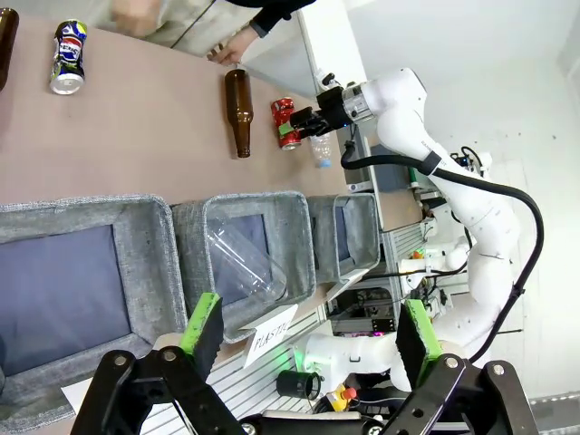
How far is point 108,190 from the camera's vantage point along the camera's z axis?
431 millimetres

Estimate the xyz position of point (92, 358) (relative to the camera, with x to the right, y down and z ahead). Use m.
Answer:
(-0.262, 0.181, 0.355)

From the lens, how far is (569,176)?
2.24 m

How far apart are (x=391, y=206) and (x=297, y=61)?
1286 millimetres

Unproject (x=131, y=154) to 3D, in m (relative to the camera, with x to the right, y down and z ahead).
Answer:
(-0.250, -0.107, 0.472)

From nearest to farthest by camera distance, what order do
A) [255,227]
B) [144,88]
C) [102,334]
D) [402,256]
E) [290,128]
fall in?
[102,334] → [144,88] → [255,227] → [290,128] → [402,256]

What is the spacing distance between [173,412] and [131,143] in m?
0.53

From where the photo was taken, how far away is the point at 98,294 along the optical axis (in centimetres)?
39.2

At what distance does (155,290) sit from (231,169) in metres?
0.31

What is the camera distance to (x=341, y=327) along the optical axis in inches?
85.95

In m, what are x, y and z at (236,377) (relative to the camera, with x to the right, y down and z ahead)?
(-0.133, 0.382, 0.741)

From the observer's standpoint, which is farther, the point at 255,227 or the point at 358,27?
the point at 358,27

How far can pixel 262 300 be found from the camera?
2.146 feet

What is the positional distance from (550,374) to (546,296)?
962 millimetres

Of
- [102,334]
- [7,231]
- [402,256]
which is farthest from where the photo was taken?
[402,256]

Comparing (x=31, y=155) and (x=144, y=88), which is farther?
(x=144, y=88)

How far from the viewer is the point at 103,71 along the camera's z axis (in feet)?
1.43

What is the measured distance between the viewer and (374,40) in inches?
88.15

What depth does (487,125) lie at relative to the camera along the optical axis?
2.64m

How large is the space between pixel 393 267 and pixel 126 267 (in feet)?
5.74

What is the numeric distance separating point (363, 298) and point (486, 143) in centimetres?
189.8

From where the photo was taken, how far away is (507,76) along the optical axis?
7.909 ft

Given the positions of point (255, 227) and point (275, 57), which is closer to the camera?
point (255, 227)
